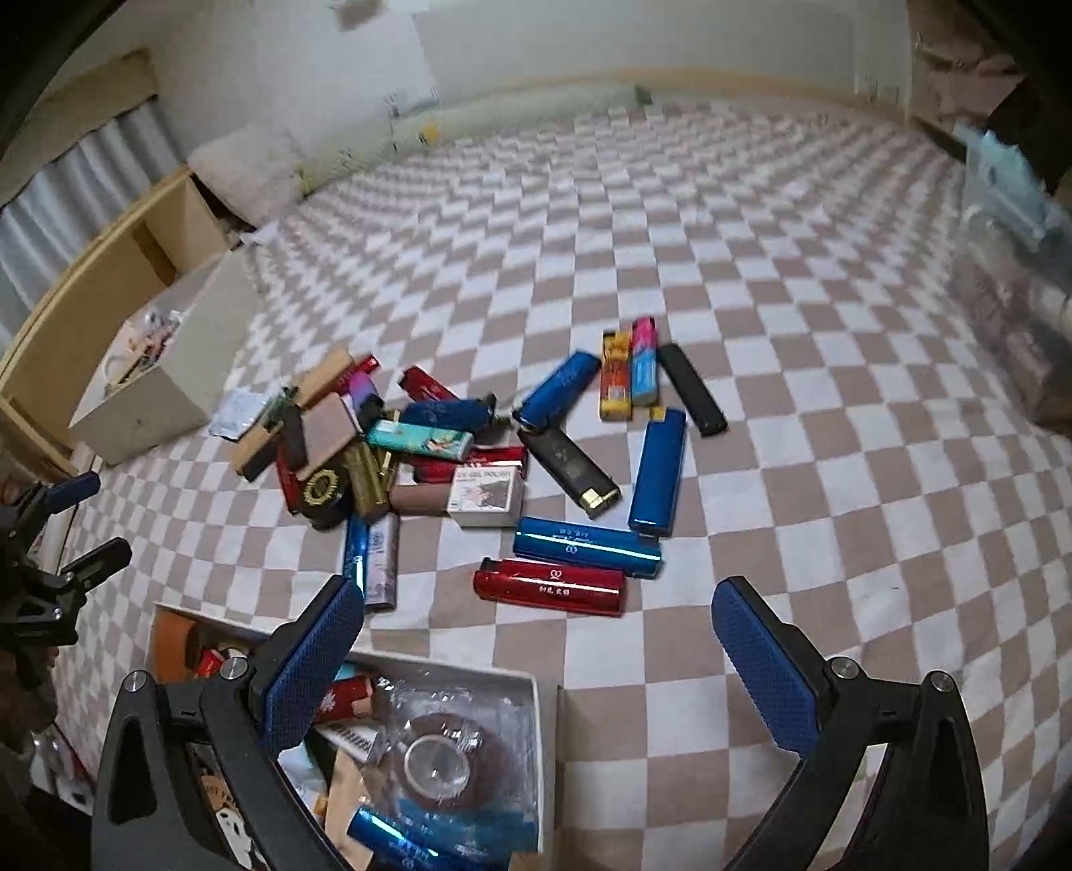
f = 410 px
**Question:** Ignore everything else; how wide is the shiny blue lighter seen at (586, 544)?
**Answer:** 2.2 centimeters

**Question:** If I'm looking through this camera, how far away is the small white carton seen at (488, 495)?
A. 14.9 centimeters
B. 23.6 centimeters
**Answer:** B. 23.6 centimeters

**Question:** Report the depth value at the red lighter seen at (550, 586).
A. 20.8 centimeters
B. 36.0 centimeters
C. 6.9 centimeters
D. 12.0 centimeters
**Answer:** A. 20.8 centimeters

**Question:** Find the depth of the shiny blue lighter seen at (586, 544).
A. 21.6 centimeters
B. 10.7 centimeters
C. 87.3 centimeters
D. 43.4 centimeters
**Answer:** A. 21.6 centimeters

